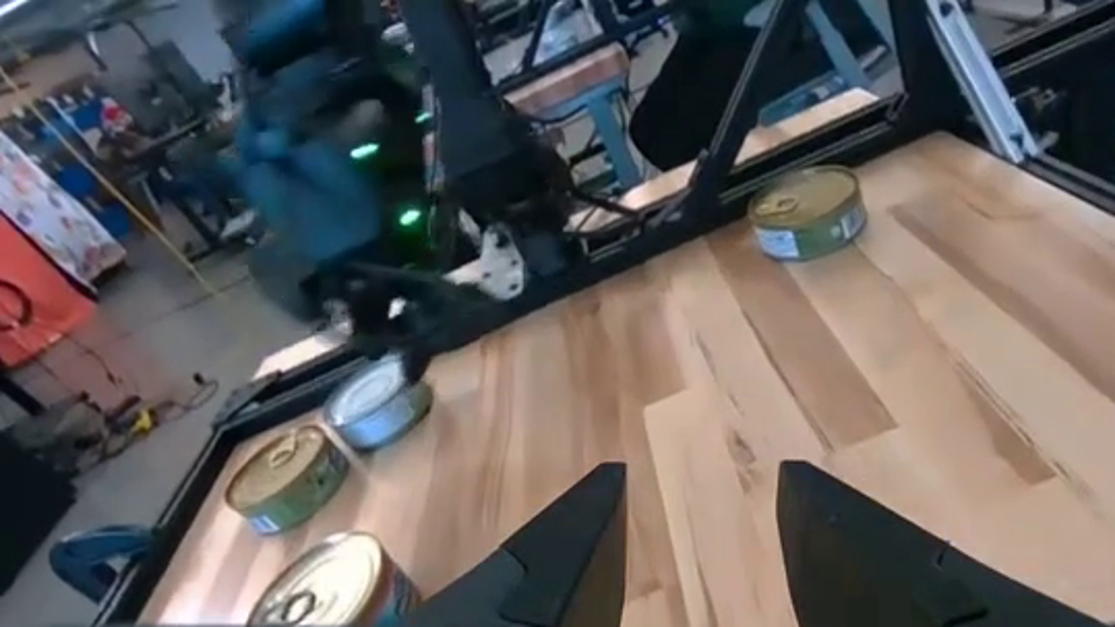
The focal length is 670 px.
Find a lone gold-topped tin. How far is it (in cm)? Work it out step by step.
Pixel: (805, 214)
Endpoints: (754, 231), (862, 195)
Span in the image = √((862 − 754)² + (231 − 195)²) = 114 px
Real span ≈ 8.3 cm
Depth = focal length × real span ÷ span in the image = 670 × 8.3 ÷ 114 = 48.8 cm
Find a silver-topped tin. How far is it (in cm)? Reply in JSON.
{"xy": [377, 404], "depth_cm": 53.0}
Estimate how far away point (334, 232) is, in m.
0.34
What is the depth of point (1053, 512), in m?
0.28
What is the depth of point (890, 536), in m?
0.08
